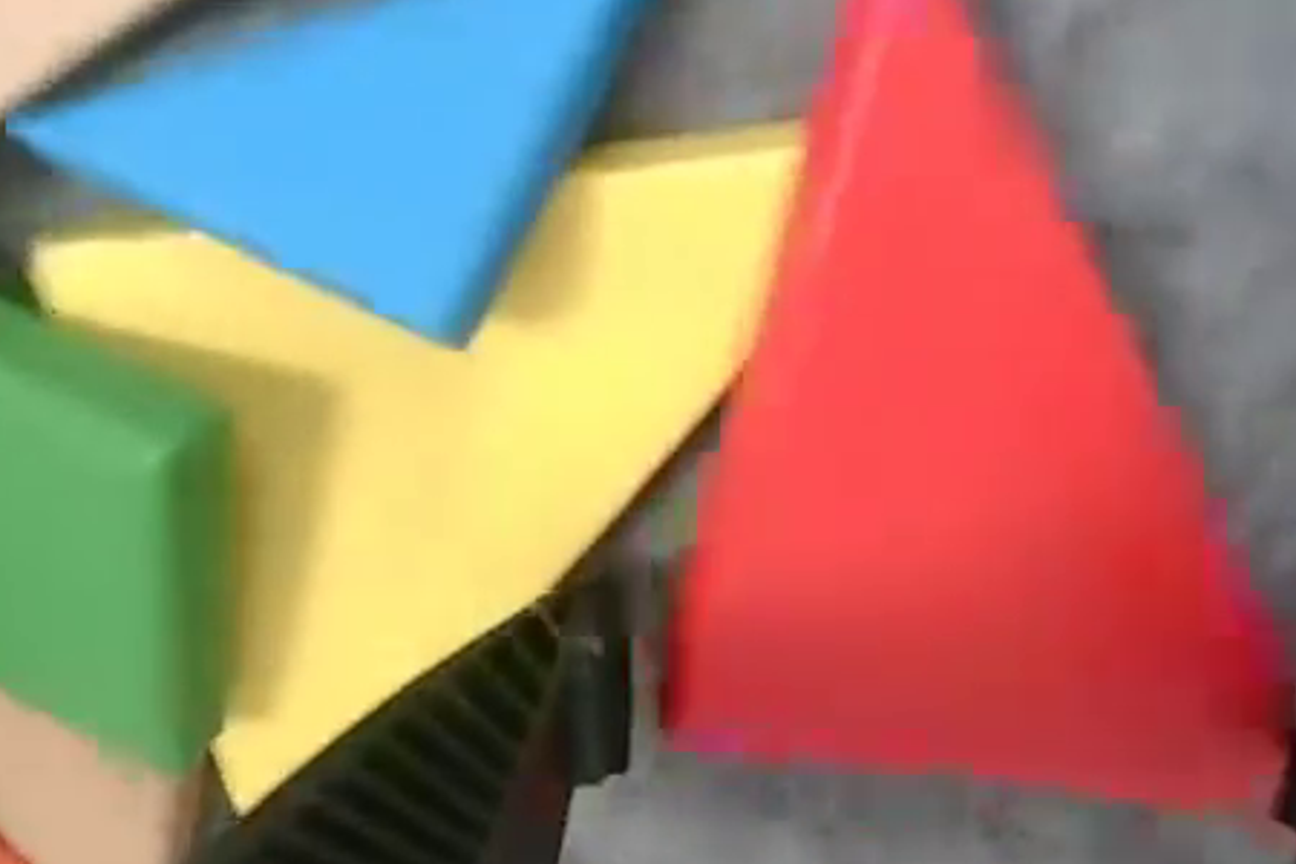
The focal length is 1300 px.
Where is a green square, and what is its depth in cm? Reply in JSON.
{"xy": [10, 476], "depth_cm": 9.8}
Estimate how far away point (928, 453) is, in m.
0.105
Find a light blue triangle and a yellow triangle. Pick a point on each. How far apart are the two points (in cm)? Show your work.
Light blue triangle: at (396, 119), depth ≈ 8.7 cm
Yellow triangle: at (499, 439), depth ≈ 10.8 cm
Difference across the image ≈ 2.2 cm
Depth difference = 10.8 - 8.7 = 2.1 cm
Straight-line distance = √(difference across the image² + depth difference²) = √(2.2² + 2.1²) = 3.0 cm
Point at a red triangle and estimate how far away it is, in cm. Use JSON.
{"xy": [957, 465], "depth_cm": 10.5}
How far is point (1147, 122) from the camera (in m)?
0.104
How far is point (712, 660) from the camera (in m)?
0.113
